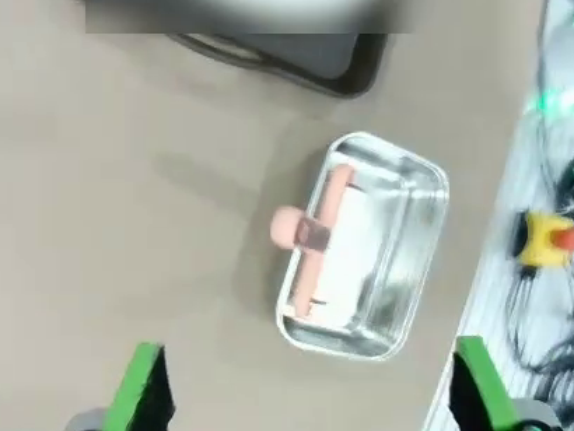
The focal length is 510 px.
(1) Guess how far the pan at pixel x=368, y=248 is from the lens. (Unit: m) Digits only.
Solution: 0.484
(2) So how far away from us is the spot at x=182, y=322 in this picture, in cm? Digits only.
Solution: 42.8
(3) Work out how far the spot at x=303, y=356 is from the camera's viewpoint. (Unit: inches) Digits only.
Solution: 18.5
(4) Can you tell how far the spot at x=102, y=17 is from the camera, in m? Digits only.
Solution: 0.381
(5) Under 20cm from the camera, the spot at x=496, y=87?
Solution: Nope
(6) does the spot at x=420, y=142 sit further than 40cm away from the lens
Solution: Yep
